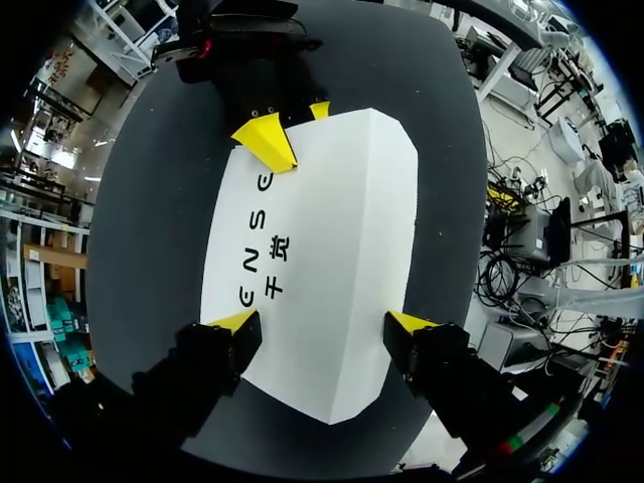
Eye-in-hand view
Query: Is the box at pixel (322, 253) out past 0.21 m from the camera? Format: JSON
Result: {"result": false}
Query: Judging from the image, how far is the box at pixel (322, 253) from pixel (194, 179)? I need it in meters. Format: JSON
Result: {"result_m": 0.21}
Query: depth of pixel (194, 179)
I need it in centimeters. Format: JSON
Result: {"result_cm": 22}
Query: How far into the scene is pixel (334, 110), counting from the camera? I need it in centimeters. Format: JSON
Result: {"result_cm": 21}
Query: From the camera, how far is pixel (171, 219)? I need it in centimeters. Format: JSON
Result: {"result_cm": 22}
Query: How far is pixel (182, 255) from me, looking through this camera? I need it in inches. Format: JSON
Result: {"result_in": 8}
